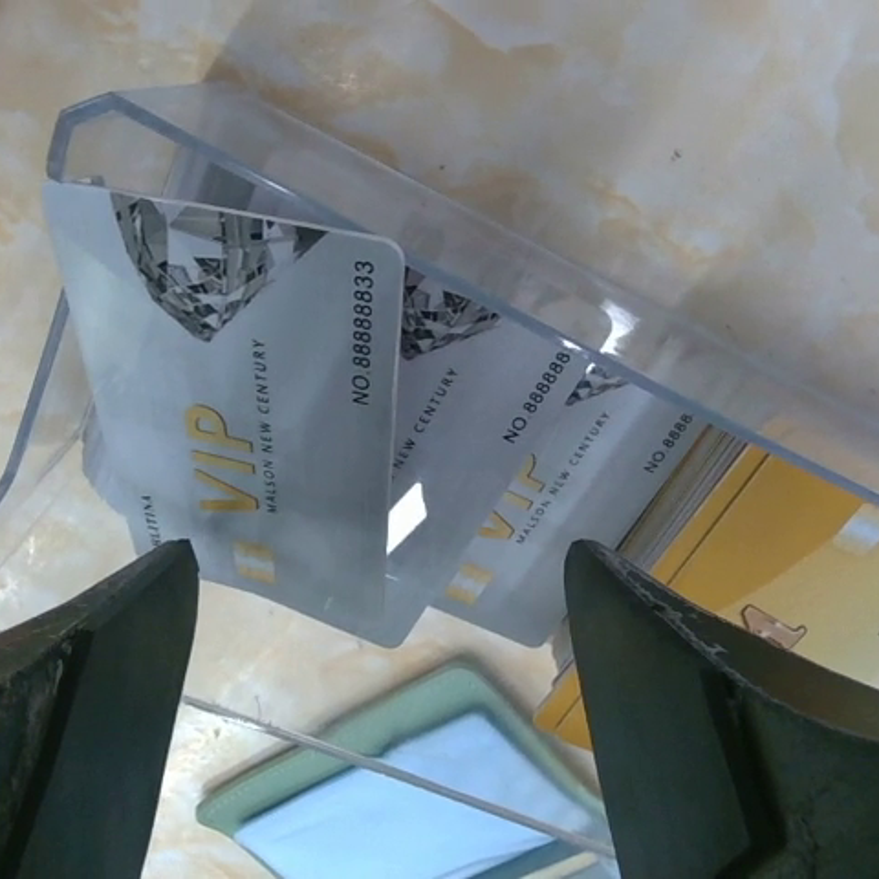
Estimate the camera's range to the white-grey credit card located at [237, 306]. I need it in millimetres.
About 115 millimetres
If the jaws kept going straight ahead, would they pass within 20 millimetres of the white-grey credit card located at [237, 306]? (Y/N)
N
